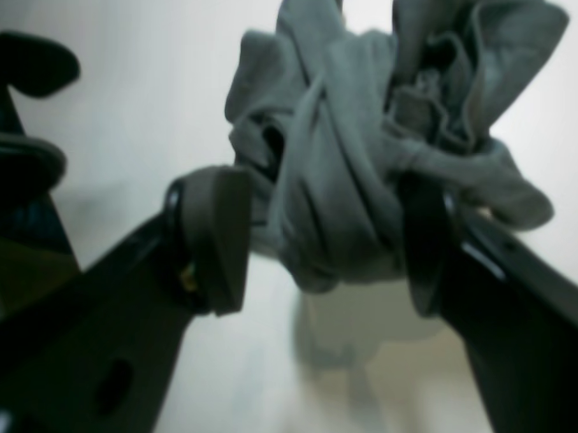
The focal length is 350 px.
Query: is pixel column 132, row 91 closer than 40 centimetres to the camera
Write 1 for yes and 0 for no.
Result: 1
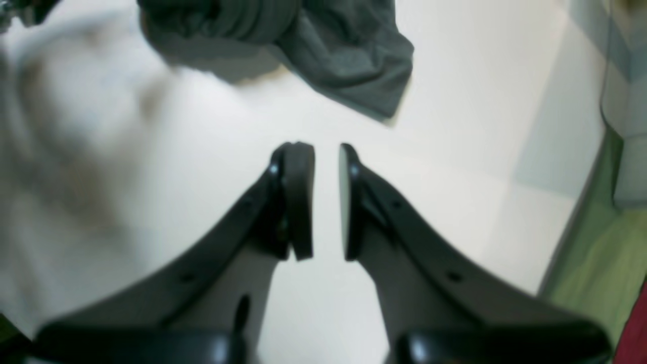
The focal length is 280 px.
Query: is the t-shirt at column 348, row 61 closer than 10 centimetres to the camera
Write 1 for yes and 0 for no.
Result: 0
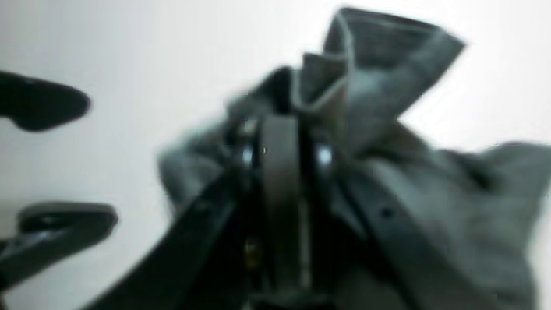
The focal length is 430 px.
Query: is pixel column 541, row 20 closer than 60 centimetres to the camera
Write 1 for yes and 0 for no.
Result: 1
